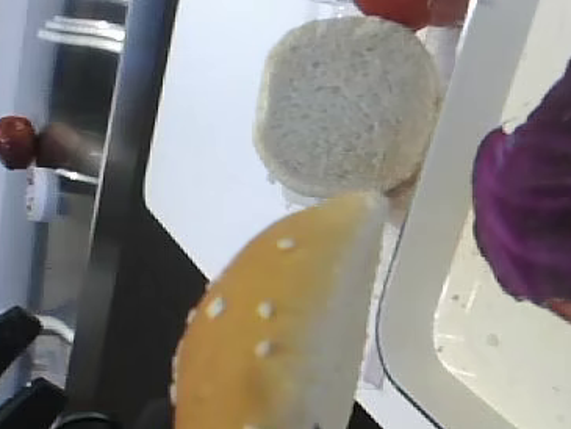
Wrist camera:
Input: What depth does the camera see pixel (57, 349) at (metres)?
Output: 0.978m from the camera.
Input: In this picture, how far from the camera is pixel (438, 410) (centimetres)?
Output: Approximately 31.7cm.
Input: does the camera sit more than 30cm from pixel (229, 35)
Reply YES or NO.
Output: YES
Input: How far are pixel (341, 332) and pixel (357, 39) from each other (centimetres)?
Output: Around 26.5cm, point to point.
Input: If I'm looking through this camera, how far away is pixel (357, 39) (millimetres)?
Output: That's 348mm.
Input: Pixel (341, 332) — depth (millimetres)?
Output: About 101mm from the camera.
